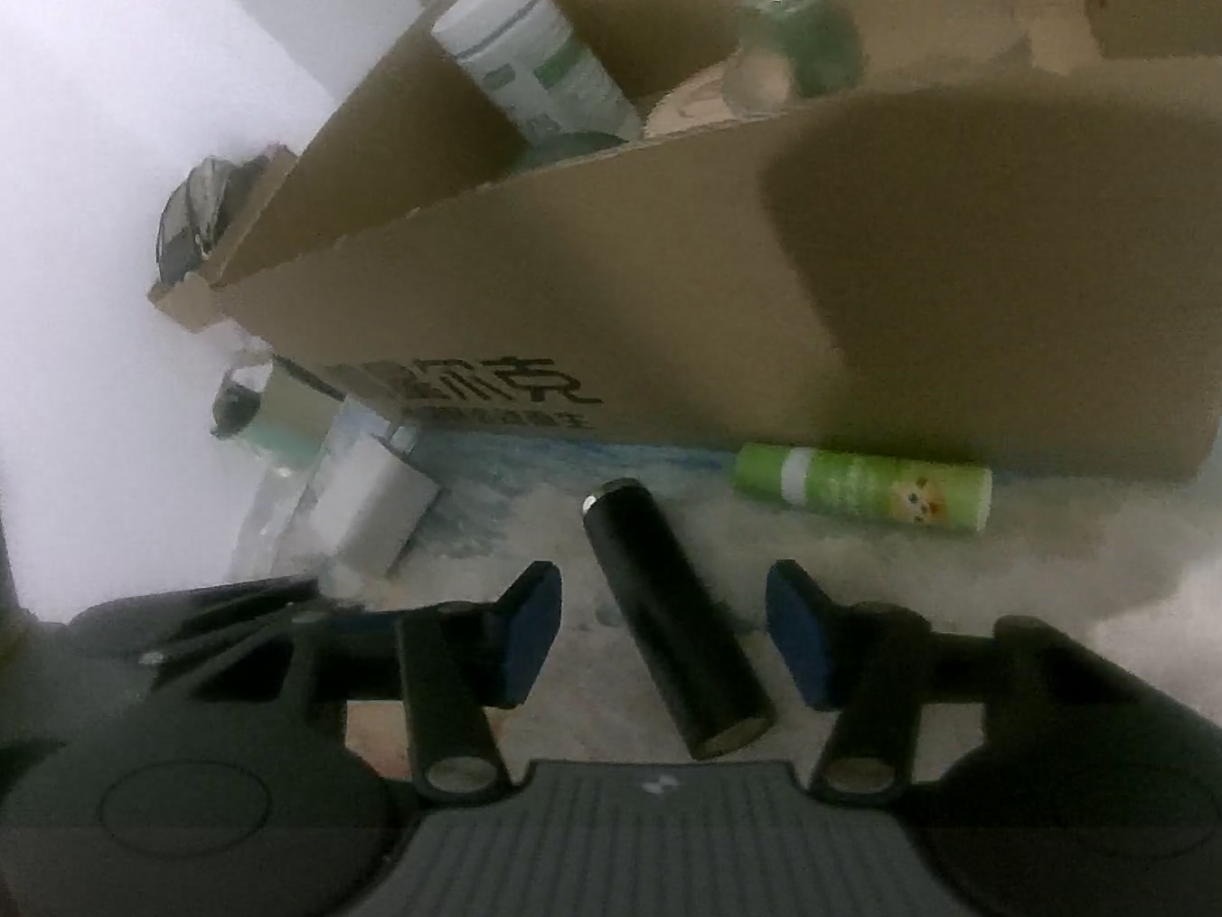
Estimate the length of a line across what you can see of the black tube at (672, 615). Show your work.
Real span ≈ 2.1 cm
Endpoints: (631, 636), (712, 596)
Span in the image = √((712 - 631)² + (636 - 596)²) = 90 px
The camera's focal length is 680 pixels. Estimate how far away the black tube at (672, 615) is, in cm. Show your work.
Depth = focal length · real span / span in the image = 680 · 2.1 / 90 = 15.9 cm
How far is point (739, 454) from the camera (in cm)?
17.7
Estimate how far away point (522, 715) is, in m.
0.19
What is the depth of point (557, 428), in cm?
22.6
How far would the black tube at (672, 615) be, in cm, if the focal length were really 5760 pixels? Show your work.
Depth = focal length · real span / span in the image = 5760 · 2.1 / 90 = 134.4 cm
